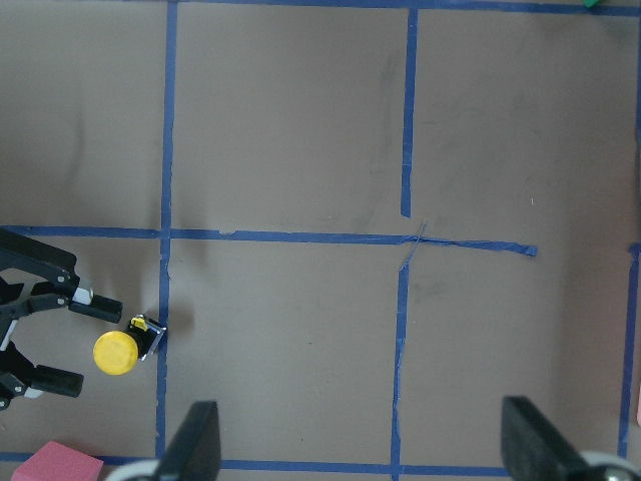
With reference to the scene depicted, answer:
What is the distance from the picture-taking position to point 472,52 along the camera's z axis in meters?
0.466

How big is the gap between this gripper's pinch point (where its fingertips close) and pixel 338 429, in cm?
34.8

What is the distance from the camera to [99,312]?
0.372 meters

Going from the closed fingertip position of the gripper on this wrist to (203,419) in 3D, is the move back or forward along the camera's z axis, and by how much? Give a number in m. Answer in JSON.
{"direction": "back", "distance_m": 0.028}

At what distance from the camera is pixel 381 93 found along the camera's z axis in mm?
468

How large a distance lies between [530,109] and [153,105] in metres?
0.379

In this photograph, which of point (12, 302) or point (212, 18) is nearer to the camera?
point (12, 302)

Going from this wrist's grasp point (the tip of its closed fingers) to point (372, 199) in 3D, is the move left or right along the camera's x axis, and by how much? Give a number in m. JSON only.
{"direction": "right", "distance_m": 0.039}

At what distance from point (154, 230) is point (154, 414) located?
189mm

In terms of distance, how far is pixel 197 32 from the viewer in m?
0.464

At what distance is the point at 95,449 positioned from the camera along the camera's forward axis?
480 millimetres

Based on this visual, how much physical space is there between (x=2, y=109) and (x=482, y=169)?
19.22 inches

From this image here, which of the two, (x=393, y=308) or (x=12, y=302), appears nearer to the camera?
(x=12, y=302)

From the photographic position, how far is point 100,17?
46.3 centimetres

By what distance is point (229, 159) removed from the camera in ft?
1.540

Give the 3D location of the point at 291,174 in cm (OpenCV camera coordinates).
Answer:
(-3.0, -6.8, 47.1)

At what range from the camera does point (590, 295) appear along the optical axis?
47.7cm

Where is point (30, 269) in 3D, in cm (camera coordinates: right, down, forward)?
(-21.3, 2.0, 33.8)

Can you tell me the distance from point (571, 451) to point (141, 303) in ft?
1.434

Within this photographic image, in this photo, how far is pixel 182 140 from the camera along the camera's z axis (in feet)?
1.536

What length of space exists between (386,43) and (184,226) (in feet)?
0.899

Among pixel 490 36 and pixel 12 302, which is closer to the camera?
pixel 12 302

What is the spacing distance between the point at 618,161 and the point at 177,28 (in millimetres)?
465

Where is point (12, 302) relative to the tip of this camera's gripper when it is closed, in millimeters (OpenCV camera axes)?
(-238, -14, 177)

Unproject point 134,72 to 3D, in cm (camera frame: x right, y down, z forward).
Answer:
(-18.7, -17.0, 46.5)
